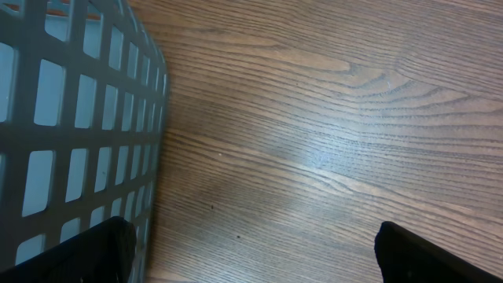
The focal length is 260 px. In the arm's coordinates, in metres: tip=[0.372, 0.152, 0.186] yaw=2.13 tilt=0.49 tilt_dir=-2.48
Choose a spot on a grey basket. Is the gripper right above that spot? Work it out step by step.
Grey basket: pixel (61, 158)
Where the gripper would land: (260, 177)
Gap right in the picture ≈ -0.091 m
Gap up in the picture ≈ 0.025 m
Picture right, in the arm's axes = (cos(yaw), sin(yaw)) = (cos(2.13), sin(2.13)) = (-0.531, 0.848)
Picture up, in the arm's axes = (-sin(yaw), cos(yaw)) = (-0.848, -0.531)
Move = gap right × picture right + gap up × picture up = -0.091 × (-0.531, 0.848) + 0.025 × (-0.848, -0.531) = (0.027, -0.090) m
Goal = tip + move = (0.372, 0.152) + (0.027, -0.090) = (0.399, 0.062) m
Length of the move = √(0.027² + (-0.090)²) = 0.094 m
Lined up (within 0.02 m)? 0.094 ≥ 0.02, so no
